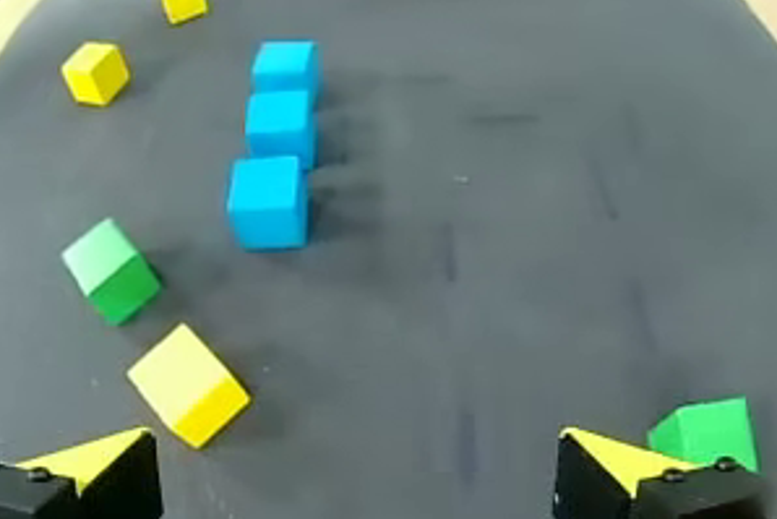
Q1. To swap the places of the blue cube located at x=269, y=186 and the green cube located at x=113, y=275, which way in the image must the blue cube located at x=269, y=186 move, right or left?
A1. left

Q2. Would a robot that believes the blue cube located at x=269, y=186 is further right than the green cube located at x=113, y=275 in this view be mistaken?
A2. no

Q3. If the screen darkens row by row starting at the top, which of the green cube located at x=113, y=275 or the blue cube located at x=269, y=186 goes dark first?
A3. the blue cube

